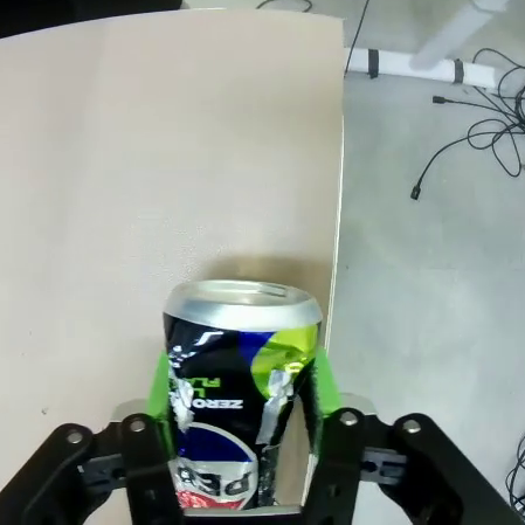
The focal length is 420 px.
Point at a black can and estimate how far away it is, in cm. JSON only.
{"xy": [240, 316], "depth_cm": 10.9}
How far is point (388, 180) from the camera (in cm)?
96.3
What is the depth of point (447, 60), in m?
0.89
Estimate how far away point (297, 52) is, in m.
0.15
